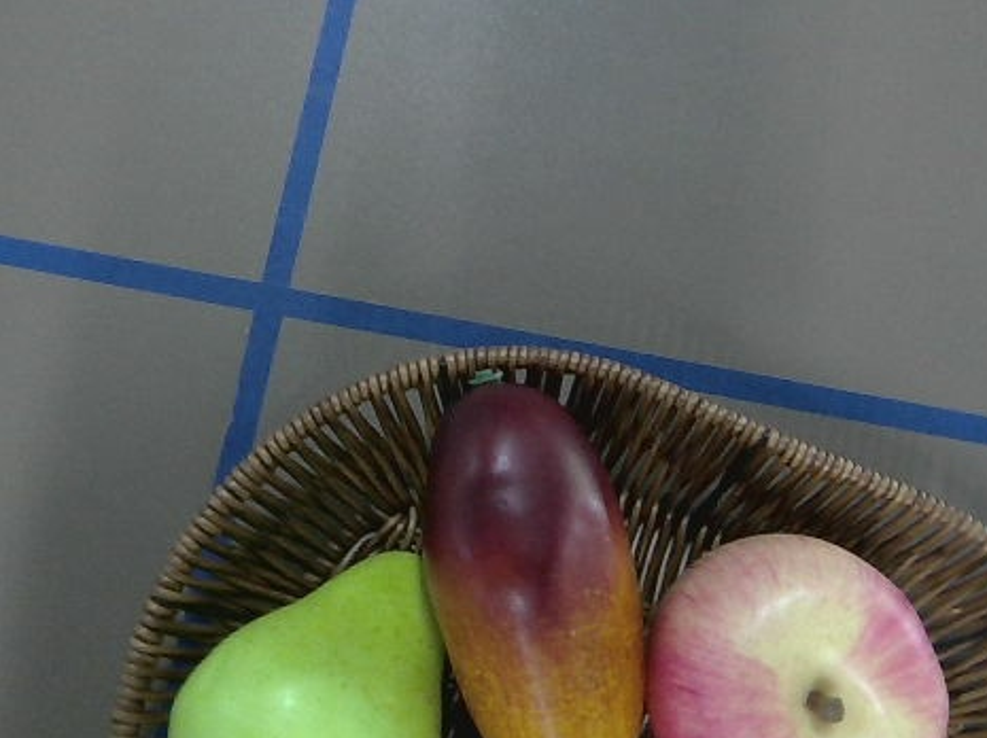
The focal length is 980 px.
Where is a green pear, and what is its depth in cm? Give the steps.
Position in the image: (325, 688)
Edges: (200, 664), (442, 664)
Span in the image = 442 - 200 = 242 px
Actual span ≈ 6.9 cm
Distance = focal length × actual span / span in the image = 980 × 6.9 / 242 = 27.9 cm
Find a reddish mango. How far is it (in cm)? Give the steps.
Position in the image: (531, 582)
Edges: (434, 608), (630, 563)
Span in the image = √((630 - 434)² + (608 - 563)²) = 201 px
Actual span ≈ 5.7 cm
Distance = focal length × actual span / span in the image = 980 × 5.7 / 201 = 27.8 cm
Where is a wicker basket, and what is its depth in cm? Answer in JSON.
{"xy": [325, 497], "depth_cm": 31.9}
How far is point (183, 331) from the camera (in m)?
0.34
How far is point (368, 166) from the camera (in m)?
0.36
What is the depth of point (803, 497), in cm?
31.4
